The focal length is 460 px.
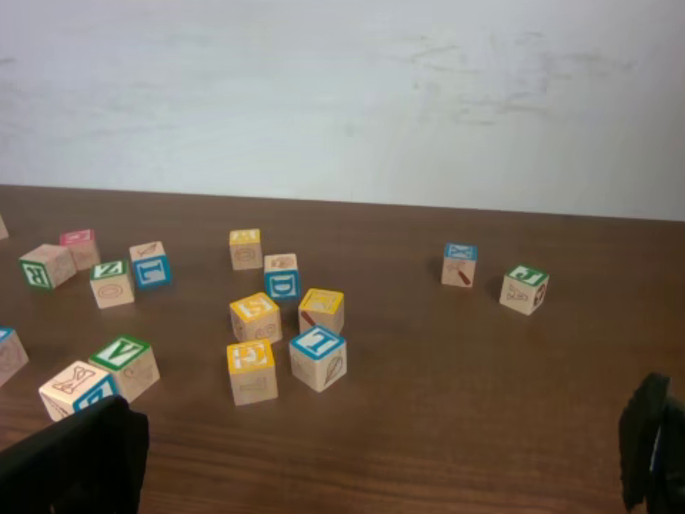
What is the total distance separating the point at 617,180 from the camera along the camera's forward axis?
57.1 centimetres

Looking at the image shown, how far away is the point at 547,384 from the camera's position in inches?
13.22

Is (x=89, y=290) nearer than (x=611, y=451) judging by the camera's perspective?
No

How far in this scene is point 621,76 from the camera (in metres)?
0.513

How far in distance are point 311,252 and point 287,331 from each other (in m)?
0.139

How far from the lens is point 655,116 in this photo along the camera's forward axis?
527 millimetres

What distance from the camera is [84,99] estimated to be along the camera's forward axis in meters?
0.619

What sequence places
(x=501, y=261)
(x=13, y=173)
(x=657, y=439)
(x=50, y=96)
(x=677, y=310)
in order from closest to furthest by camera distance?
(x=657, y=439)
(x=677, y=310)
(x=501, y=261)
(x=50, y=96)
(x=13, y=173)

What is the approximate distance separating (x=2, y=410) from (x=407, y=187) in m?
0.476

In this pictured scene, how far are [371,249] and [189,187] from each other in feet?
0.984

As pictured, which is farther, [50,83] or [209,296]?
[50,83]

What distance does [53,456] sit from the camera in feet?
0.226

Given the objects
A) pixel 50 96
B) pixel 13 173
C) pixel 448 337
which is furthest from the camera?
pixel 13 173

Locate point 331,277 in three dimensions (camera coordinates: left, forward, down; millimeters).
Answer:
(10, 469, 21)

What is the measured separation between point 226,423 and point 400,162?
402 millimetres

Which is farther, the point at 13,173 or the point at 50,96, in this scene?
the point at 13,173

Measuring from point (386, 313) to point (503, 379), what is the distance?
0.382 ft

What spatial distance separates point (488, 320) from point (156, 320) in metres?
0.292

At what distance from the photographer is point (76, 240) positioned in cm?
47.6

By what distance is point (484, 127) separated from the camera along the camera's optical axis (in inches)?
22.16

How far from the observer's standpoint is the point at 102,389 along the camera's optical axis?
0.307 m

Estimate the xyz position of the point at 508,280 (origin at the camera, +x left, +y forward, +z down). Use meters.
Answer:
(-0.150, 0.412, 0.021)

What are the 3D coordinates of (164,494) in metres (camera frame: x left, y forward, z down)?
(0.102, 0.268, 0.136)
